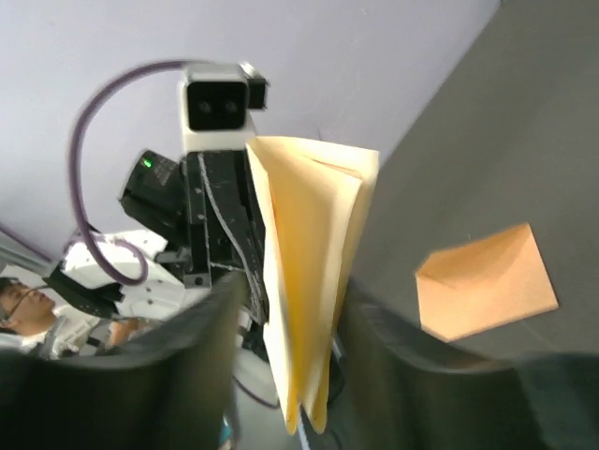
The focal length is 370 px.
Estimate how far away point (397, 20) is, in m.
0.74
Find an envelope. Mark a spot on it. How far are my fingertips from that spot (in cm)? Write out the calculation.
Where the fingertips would meet: pixel (290, 278), depth ~ 14.9 cm
Envelope: pixel (488, 283), depth ~ 43.3 cm
Forward = object depth - fingertip depth = 43.3 - 14.9 = 28.4 cm
Right of the fingertips ~ 22.8 cm
Down from the fingertips ~ 4.6 cm
Total distance = sqrt(forward**2 + right**2 + down**2) = sqrt(28.4**2 + 22.8**2 + 4.6**2) = 36.7 cm
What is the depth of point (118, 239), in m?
0.43
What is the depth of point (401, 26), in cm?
75.0
